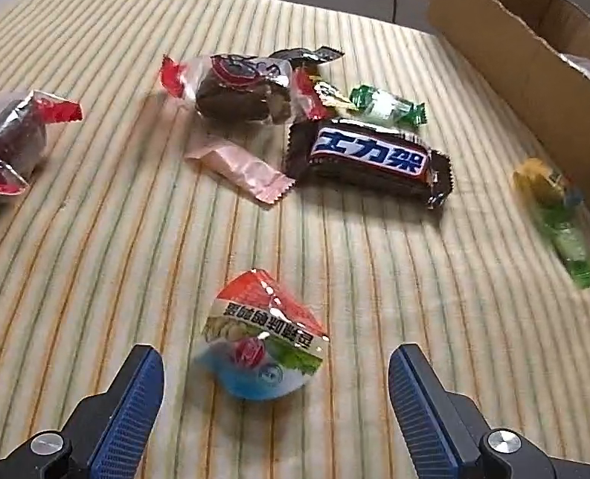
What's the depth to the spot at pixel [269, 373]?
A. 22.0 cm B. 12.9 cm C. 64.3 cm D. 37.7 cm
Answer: B
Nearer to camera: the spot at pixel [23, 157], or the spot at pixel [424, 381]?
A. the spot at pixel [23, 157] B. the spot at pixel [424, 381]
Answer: B
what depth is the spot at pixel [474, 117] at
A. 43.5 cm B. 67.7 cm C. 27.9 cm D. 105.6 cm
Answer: C
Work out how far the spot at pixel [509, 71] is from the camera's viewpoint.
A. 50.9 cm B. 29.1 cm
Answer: B
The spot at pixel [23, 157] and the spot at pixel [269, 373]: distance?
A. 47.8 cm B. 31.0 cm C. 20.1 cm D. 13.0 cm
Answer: D
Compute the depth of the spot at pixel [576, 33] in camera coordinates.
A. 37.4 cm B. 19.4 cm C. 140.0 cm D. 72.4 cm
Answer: A
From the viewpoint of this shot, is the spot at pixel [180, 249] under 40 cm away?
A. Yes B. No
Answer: A
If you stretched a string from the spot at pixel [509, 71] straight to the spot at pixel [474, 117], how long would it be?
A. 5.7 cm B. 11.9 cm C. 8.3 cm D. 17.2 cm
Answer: A
